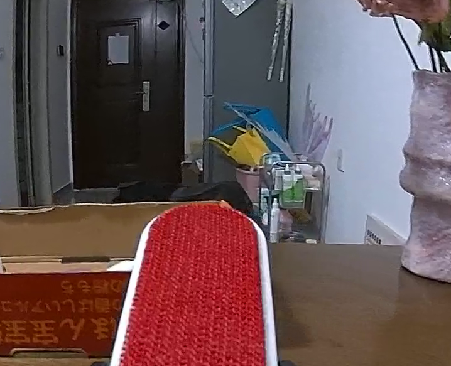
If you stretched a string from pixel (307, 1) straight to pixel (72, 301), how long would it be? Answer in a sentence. A string stretched from pixel (307, 1) to pixel (72, 301) would measure 2.53 metres.
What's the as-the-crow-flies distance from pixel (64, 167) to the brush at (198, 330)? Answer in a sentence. A straight line from pixel (64, 167) to the brush at (198, 330) would be 4.75 metres long.
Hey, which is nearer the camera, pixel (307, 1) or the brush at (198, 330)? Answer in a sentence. Between the brush at (198, 330) and pixel (307, 1), the nearer to the camera turns out to be the brush at (198, 330).
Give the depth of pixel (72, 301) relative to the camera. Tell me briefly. The photo places pixel (72, 301) at a depth of 0.30 metres.
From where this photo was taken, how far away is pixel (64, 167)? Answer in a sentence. From the viewpoint of this photo, pixel (64, 167) is 4.60 metres away.
